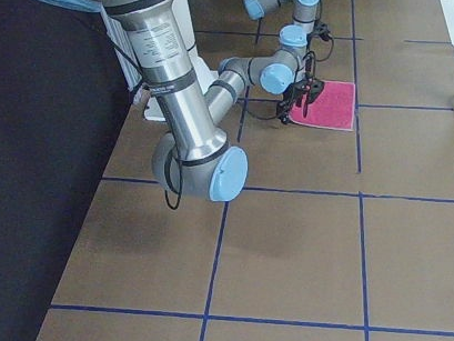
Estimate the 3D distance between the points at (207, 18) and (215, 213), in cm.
102.6
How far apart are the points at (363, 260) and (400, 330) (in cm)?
20.3
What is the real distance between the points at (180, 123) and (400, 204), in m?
0.723
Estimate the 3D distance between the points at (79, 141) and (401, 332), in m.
1.118
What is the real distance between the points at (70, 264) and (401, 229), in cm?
92.3
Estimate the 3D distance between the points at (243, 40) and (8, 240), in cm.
115.0
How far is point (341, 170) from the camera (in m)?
1.293
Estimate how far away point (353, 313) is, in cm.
102.6
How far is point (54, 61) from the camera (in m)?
1.111
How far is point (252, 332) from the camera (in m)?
1.000
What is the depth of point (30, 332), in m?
1.132
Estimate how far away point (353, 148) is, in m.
1.347
